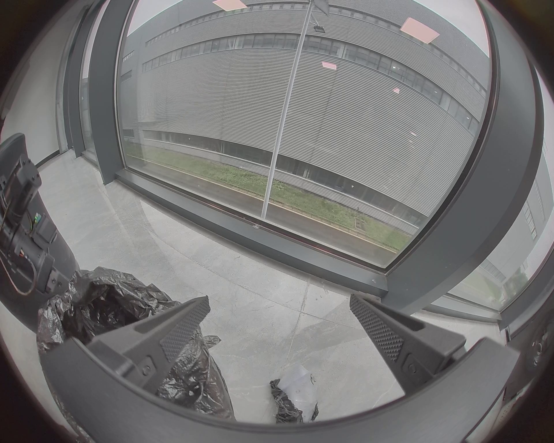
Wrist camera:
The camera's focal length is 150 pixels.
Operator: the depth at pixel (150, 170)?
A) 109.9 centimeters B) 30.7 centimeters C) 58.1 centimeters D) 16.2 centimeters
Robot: C) 58.1 centimeters
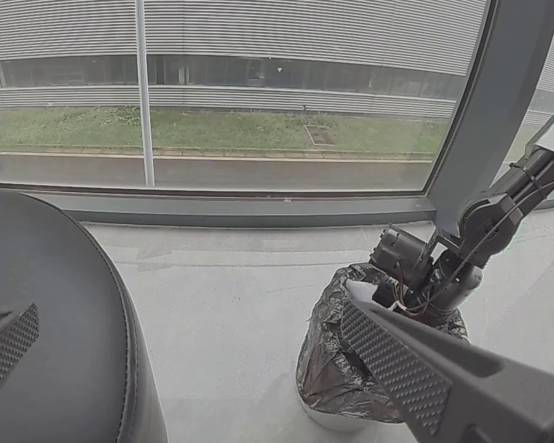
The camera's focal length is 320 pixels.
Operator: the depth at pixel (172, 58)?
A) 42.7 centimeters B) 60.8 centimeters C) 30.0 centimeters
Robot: B) 60.8 centimeters
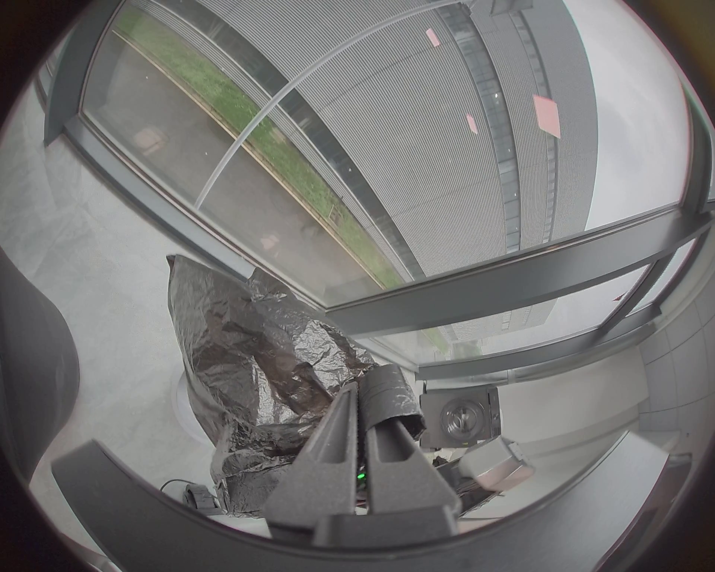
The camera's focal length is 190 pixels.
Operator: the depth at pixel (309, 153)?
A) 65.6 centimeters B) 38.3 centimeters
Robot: B) 38.3 centimeters
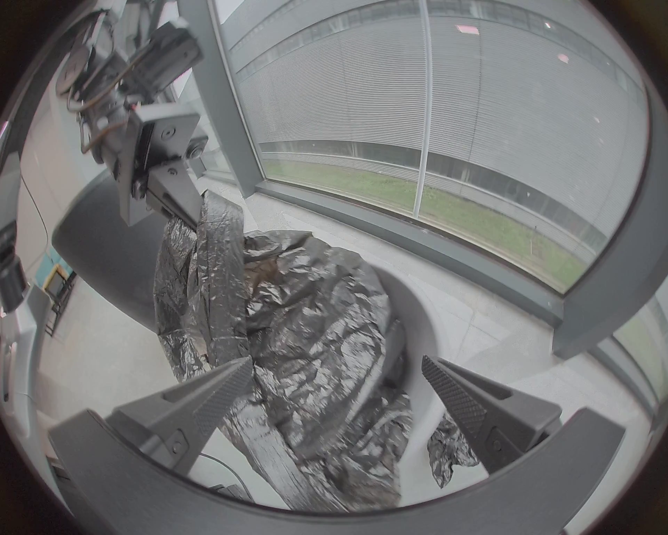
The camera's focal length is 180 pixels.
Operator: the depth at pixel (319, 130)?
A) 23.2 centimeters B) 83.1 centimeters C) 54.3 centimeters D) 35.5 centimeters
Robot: C) 54.3 centimeters
